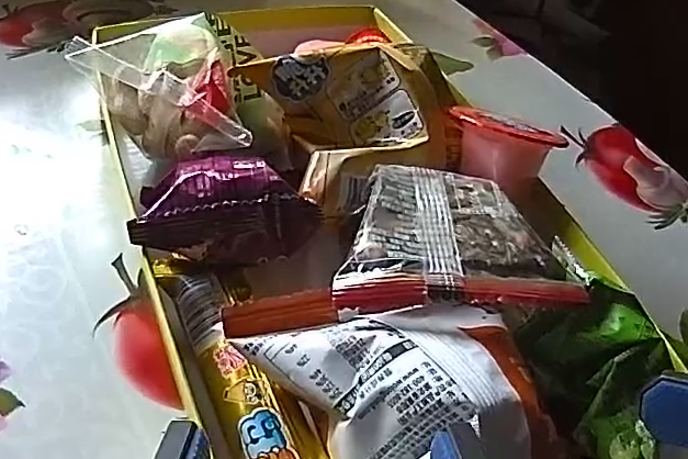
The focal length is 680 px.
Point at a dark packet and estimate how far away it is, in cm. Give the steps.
Location: (223, 210)
Opposite edges: (142, 209), (319, 209)
Span in pixels = 319 - 142 = 177 px
Real span ~ 5.7 cm
Depth = focal length * real span / span in pixels = 680 * 5.7 / 177 = 21.9 cm
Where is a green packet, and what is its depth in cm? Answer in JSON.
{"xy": [595, 354], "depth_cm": 18.0}
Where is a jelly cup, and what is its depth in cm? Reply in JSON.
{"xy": [504, 149], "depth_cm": 24.0}
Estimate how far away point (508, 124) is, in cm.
24.3
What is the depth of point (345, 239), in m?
0.229
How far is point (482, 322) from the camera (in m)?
0.179
